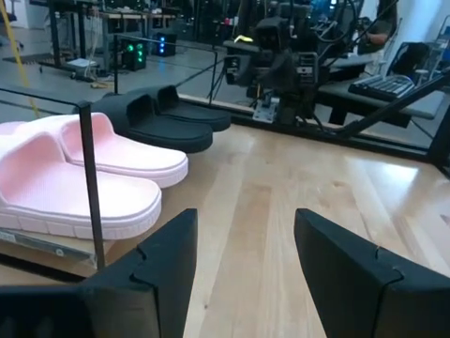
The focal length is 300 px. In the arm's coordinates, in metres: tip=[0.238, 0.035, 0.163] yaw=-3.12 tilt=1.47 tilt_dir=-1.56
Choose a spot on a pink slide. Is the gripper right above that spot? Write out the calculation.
Pink slide: at (1, 182)
Going straight down, the gripper lands: below the image
Error right in the image ≈ -0.193 m
Error up in the image ≈ 0.140 m
Image right, in the arm's axes = (cos(yaw), sin(yaw)) = (cos(-3.12), sin(-3.12)) = (-1.000, -0.022)
Image up, in the arm's axes = (-sin(yaw), cos(yaw)) = (0.022, -1.000)
Move = error right * image right + error up * image up = -0.193 * (-1.000, -0.022) + 0.140 * (0.022, -1.000) = (0.196, -0.136) m
Target = tip + move = (0.238, 0.035) + (0.196, -0.136) = (0.434, -0.101) m
Length of the move = sqrt(0.196^2 + (-0.136)^2) = 0.239 m
Lined up (within 0.02 m)? 0.239 >= 0.02, so no
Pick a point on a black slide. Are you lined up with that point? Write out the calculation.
Black slide: at (154, 130)
Going straight down, the gripper lands: below the image
Error right in the image ≈ -0.102 m
Error up in the image ≈ 0.353 m
Image right, in the arm's axes = (cos(yaw), sin(yaw)) = (cos(-3.12), sin(-3.12)) = (-1.000, -0.022)
Image up, in the arm's axes = (-sin(yaw), cos(yaw)) = (0.022, -1.000)
Move = error right * image right + error up * image up = -0.102 * (-1.000, -0.022) + 0.353 * (0.022, -1.000) = (0.110, -0.351) m
Target = tip + move = (0.238, 0.035) + (0.110, -0.351) = (0.348, -0.316) m
Length of the move = sqrt(0.110^2 + (-0.351)^2) = 0.368 m
Lined up (within 0.02 m)? 0.368 >= 0.02, so no
